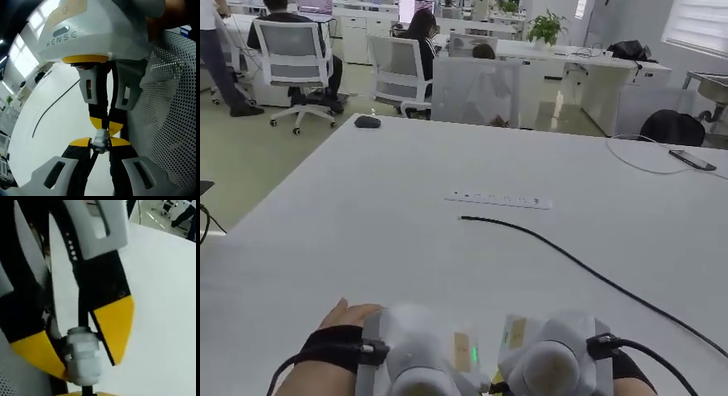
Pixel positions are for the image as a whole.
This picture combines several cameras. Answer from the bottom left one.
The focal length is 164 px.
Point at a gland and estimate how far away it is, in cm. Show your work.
Location: (81, 354)
Edge pixels: (79, 326), (84, 385)
Size in the image = √((84 − 79)² + (385 − 326)²) = 59 px
Real size ≈ 2.9 cm
Distance from the camera = focal length × real size / size in the image = 164 × 2.9 / 59 = 8.1 cm
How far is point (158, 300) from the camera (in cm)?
33.2
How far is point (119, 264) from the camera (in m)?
0.07
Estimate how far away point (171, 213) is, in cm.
338.7
